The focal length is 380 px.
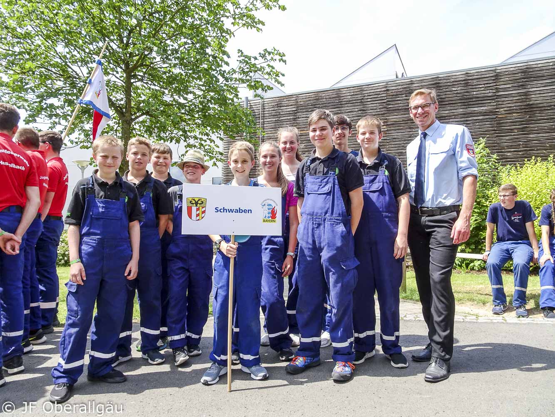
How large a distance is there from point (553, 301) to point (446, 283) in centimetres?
296

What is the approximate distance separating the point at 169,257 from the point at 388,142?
11.3m

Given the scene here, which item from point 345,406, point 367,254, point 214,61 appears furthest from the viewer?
point 214,61

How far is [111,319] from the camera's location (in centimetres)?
326

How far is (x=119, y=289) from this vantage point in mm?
3266

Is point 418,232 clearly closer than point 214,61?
Yes

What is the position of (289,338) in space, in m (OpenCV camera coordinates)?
(0.13, 1.32, 3.89)

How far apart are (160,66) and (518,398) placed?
30.4 ft

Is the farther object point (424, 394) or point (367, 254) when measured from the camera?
point (367, 254)

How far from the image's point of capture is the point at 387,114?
531 inches

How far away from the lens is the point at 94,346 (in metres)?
3.22

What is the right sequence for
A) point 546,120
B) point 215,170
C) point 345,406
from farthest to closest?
point 215,170 > point 546,120 > point 345,406

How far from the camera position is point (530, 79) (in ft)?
37.9

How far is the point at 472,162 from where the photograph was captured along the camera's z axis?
11.2ft

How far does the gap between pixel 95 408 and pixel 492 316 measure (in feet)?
16.7

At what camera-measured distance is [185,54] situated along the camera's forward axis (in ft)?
28.6

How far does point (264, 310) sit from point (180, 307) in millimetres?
816

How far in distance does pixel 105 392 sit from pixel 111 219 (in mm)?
1379

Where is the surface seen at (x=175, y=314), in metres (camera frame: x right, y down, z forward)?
(-0.99, 1.02, 3.72)

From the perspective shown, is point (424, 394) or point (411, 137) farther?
point (411, 137)

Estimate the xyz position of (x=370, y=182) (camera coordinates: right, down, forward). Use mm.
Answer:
(891, -250, 3676)

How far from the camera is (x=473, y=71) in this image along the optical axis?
12258 millimetres

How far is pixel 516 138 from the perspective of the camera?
11641mm
